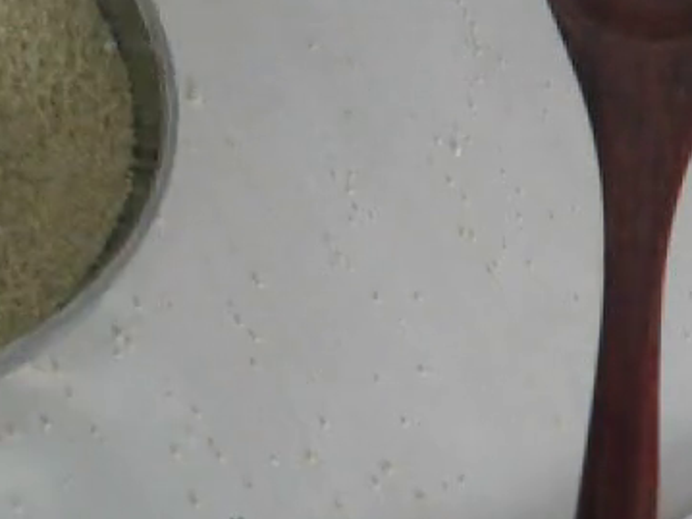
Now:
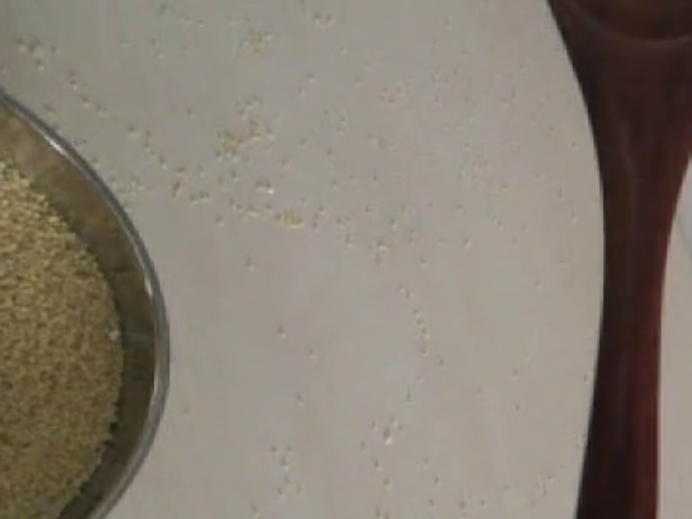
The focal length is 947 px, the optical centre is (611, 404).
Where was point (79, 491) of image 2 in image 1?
[117, 221]
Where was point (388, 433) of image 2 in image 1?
[454, 143]
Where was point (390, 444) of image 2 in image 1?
[459, 156]
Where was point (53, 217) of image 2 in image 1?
out of view
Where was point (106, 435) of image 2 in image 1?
[130, 159]
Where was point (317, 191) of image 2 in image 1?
out of view
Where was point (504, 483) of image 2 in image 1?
[592, 185]
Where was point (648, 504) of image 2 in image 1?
on the gripper
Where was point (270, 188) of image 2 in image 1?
out of view
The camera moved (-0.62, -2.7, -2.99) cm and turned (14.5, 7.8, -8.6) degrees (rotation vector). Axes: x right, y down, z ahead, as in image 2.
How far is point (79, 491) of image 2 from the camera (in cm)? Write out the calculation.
Match in image 1: (117, 221)
Lens distortion: too large to triangulate
Estimated depth ≈ 23.2 cm
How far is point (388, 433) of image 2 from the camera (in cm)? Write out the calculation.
Match in image 1: (454, 143)
Lens distortion: small
Without the rotation = (454, 143) rotated by (-14.5, -7.8, 8.6) degrees = (350, 355)
Disparity in y = 355 - 433 = -78 px
Pixels from centre = 355 - 404 = -49 px
Depth = (focal length * move down - pixels from centre * move ahead) / disparity = (947 * (-2.7) - (-49) * (-2.99)) / (-78) = (-2556.9 - 146.51) / (-78) = -2703.41 / (-78) = 34.7 cm
